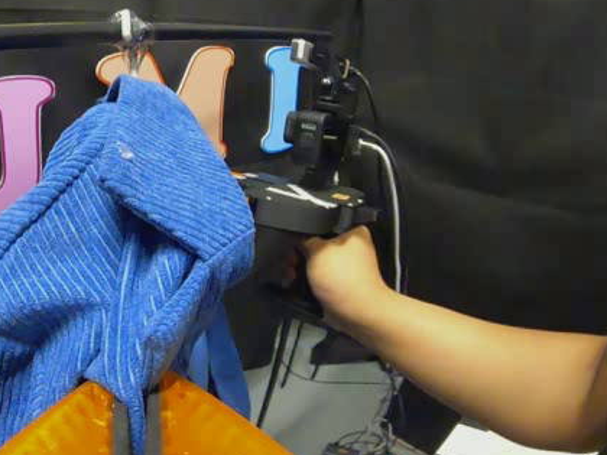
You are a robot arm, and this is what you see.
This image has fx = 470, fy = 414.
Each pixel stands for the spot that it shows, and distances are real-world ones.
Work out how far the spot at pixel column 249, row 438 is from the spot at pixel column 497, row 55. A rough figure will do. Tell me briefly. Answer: It's about 1.4 meters.
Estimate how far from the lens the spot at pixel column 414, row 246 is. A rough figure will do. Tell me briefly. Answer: Looks like 1.3 meters.
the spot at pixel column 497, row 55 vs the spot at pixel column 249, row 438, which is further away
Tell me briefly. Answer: the spot at pixel column 497, row 55
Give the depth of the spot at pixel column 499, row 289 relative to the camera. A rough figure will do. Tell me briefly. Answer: Estimated at 1.4 meters.
